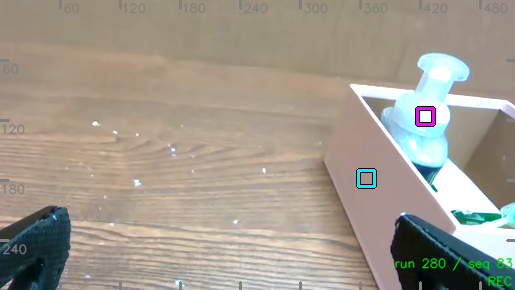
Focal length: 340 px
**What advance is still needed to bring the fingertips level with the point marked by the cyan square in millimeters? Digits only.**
174

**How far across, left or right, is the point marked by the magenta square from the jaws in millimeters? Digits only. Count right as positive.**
158

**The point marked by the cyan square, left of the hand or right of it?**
right

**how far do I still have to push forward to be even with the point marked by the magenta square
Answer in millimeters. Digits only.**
171

